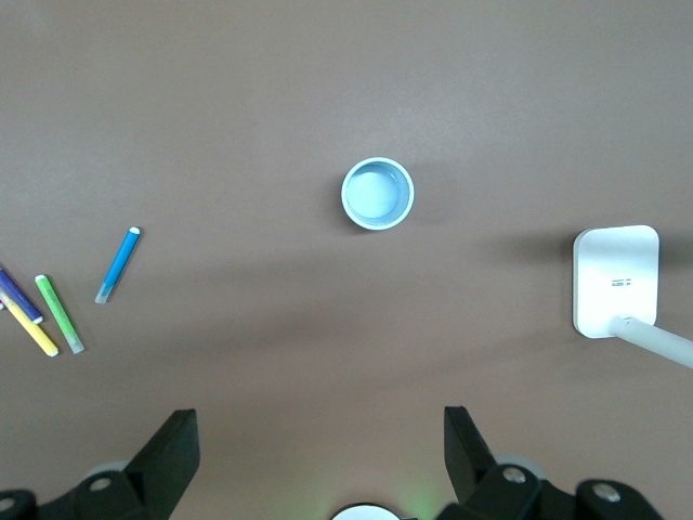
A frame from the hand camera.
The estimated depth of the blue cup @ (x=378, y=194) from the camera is sixty-two centimetres.
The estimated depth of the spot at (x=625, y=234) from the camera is sixty-one centimetres.
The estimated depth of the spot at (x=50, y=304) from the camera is sixty-four centimetres.
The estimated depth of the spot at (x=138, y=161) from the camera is sixty-two centimetres.
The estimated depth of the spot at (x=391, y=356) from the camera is sixty-six centimetres.
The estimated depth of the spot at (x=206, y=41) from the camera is fifty-nine centimetres.
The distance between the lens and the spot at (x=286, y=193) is sixty-two centimetres.
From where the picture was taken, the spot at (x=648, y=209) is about sixty-two centimetres away.
